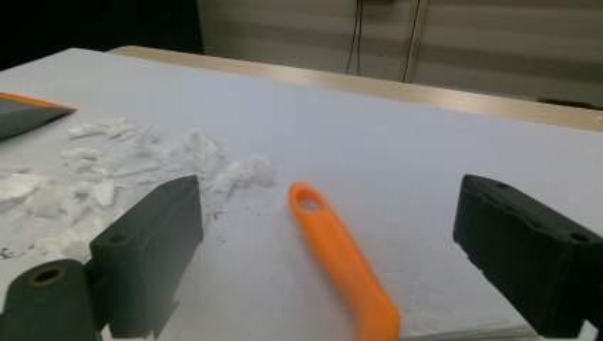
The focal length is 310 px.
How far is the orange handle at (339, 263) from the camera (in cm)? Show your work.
True size: about 2.3 cm
Edges: (326, 271), (361, 253)
Apparent size = sqrt((361 - 326)^2 + (271 - 253)^2) = 39 px
Distance = focal length * true size / apparent size = 310 * 2.3 / 39 = 18.3 cm
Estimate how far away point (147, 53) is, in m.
0.561
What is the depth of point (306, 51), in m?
1.472
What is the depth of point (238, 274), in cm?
17.8
